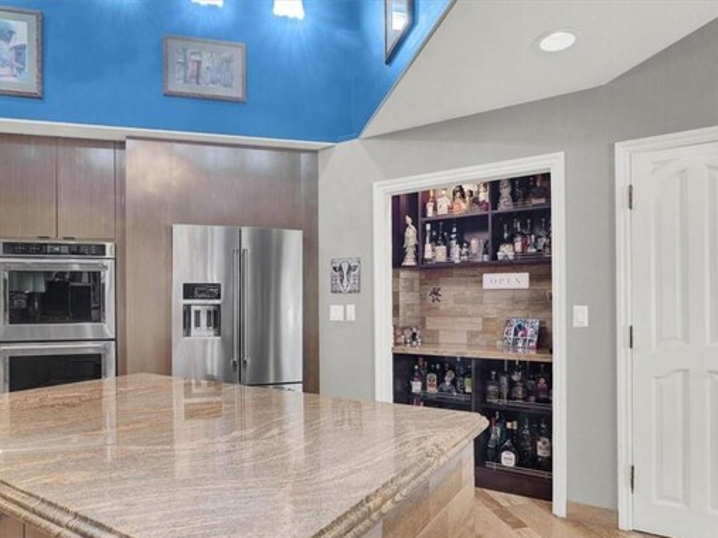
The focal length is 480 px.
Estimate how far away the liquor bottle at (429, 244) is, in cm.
405.5
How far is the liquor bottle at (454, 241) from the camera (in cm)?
400.8
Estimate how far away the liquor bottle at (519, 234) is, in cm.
368.4
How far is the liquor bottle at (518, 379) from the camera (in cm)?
363.1
